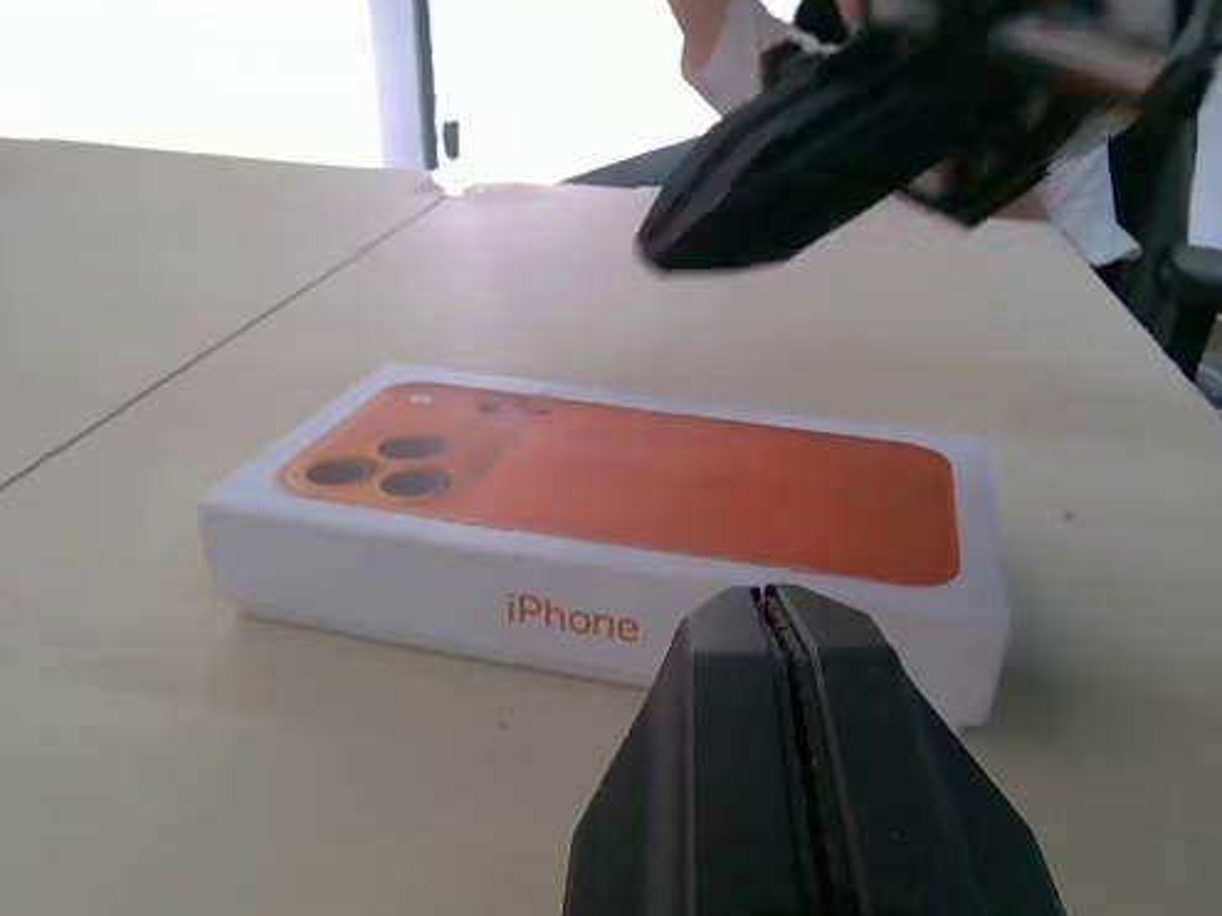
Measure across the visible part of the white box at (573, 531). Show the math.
Actual size ≈ 17.1 cm
Opposite edges: (221, 486), (1004, 588)
Size in pixels = √((1004 − 221)² + (588 − 486)²) = 790 px
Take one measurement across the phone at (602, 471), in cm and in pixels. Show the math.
Actual size ≈ 15.2 cm
Opposite edges: (330, 434), (956, 521)
Size in pixels = √((956 − 330)² + (521 − 434)²) = 632 px
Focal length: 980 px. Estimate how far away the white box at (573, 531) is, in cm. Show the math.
Distance = focal length × actual size / size in pixels = 980 × 17.1 / 790 = 21.2 cm
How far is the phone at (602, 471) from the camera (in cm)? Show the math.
Distance = focal length × actual size / size in pixels = 980 × 15.2 / 632 = 23.6 cm
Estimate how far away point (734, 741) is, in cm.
6.7
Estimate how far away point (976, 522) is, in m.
0.222
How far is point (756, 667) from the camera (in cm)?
7.5
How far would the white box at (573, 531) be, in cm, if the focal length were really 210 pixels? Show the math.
Distance = focal length × actual size / size in pixels = 210 × 17.1 / 790 = 4.5 cm
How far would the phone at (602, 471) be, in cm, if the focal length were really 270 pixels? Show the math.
Distance = focal length × actual size / size in pixels = 270 × 15.2 / 632 = 6.5 cm
